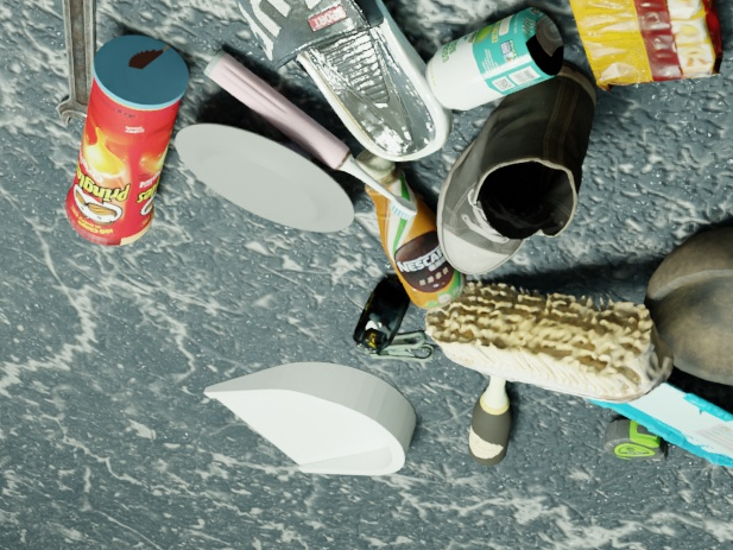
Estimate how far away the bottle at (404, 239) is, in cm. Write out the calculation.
Edge pixels: (364, 151), (436, 306)
Actual span across the line of sight ≈ 15.9 cm
Span in pixels = √((436 - 364)² + (306 - 151)²) = 171 px
Focal length ≈ 1090 px
Distance = focal length × actual span / span in pixels = 1090 × 15.9 / 171 = 101.4 cm
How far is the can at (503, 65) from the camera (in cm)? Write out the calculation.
Edge pixels: (431, 90), (560, 33)
Actual span across the line of sight ≈ 10.9 cm
Span in pixels = √((560 - 431)² + (90 - 33)²) = 141 px
Distance = focal length × actual span / span in pixels = 1090 × 10.9 / 141 = 84.3 cm
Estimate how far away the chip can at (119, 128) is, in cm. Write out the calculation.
Edge pixels: (150, 36), (97, 244)
Actual span across the line of sight ≈ 20.0 cm
Span in pixels = √((150 - 97)² + (244 - 36)²) = 215 px
Distance = focal length × actual span / span in pixels = 1090 × 20.0 / 215 = 101.4 cm
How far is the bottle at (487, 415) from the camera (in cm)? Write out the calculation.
Edge pixels: (499, 377), (485, 463)
Actual span across the line of sight ≈ 9.7 cm
Span in pixels = √((499 - 485)² + (463 - 377)²) = 87 px
Distance = focal length × actual span / span in pixels = 1090 × 9.7 / 87 = 121.5 cm
